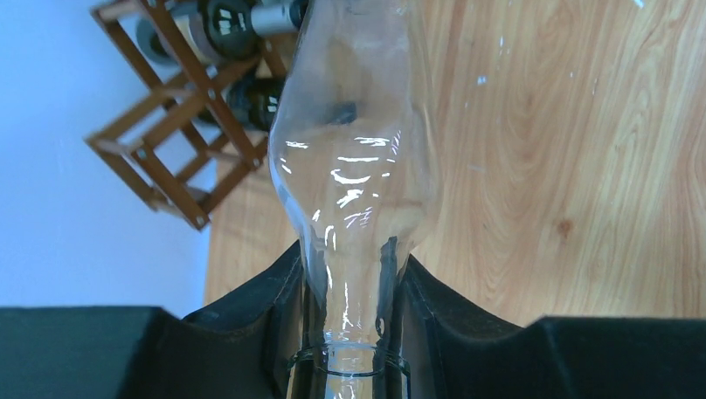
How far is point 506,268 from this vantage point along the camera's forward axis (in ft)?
1.274

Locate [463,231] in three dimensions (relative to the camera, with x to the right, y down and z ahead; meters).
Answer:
(0.122, 0.036, 0.417)

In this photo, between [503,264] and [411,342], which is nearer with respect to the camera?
[411,342]

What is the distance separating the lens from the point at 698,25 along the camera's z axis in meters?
0.295

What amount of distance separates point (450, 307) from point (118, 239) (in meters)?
0.683

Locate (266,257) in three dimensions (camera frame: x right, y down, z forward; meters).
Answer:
(-0.145, 0.096, 0.627)

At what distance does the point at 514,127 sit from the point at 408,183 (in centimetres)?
31.9

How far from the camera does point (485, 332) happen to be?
67 millimetres

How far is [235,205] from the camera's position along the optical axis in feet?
2.226

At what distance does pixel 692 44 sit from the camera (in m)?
0.297

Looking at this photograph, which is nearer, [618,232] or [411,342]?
[411,342]

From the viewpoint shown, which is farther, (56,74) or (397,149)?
(56,74)

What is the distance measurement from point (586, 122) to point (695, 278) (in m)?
0.154

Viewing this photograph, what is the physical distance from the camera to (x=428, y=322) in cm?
7.8

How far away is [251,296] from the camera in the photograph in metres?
0.090

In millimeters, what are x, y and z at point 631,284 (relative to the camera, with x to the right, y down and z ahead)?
(242, 74, 322)

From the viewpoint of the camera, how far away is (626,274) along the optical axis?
32.5 centimetres

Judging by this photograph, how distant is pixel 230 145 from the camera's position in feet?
2.102

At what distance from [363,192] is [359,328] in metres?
0.037

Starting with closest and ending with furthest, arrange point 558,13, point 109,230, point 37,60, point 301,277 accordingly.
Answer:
point 301,277, point 558,13, point 37,60, point 109,230

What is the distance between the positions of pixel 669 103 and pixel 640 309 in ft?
0.573

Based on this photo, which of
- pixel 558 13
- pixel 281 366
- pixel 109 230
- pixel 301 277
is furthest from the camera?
pixel 109 230
